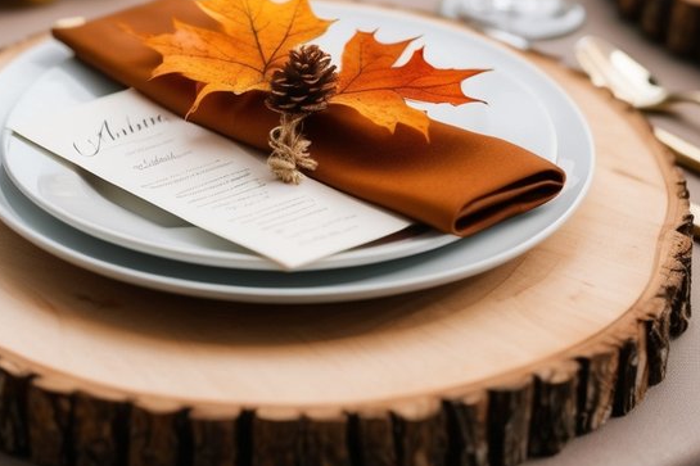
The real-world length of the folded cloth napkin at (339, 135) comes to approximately 22cm.
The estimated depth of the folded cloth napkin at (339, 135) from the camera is 107cm.
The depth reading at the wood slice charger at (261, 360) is 97cm.
